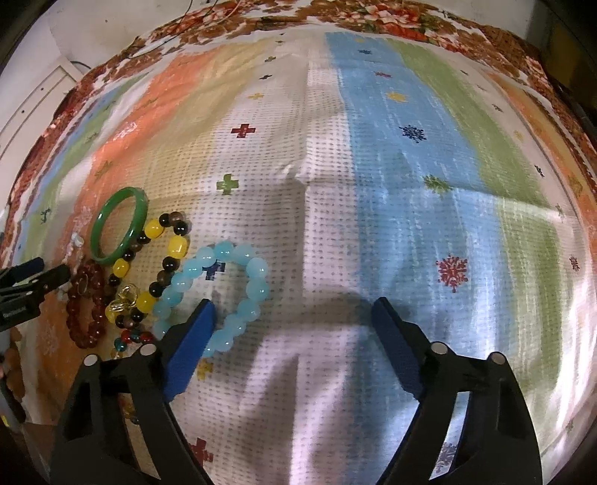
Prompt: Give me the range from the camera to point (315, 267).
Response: 0.121 metres

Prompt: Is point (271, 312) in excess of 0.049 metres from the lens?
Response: yep

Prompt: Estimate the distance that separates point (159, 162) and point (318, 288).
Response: 0.177 metres

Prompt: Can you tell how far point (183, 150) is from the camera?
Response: 0.172 metres

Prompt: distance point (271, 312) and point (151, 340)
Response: 0.080 metres

